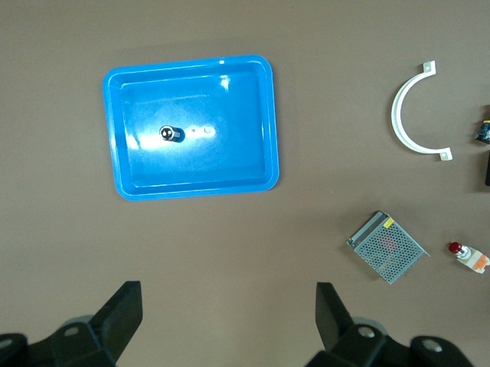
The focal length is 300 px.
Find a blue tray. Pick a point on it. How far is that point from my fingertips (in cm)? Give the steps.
Where the fingertips would meet: at (228, 298), depth ≈ 16.4 cm
Blue tray: at (215, 102), depth ≈ 60.7 cm
Ahead = object depth − fingertip depth = 60.7 − 16.4 = 44.3 cm
Right of the fingertips ≈ -5.5 cm
Down from the fingertips ≈ -23.4 cm
Distance = √(ahead² + right² + down²) = √(44.3² + (-5.5)² + (-23.4)²) = 50.4 cm
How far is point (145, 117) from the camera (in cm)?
61.3
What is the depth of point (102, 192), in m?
0.633
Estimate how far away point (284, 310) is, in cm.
65.8
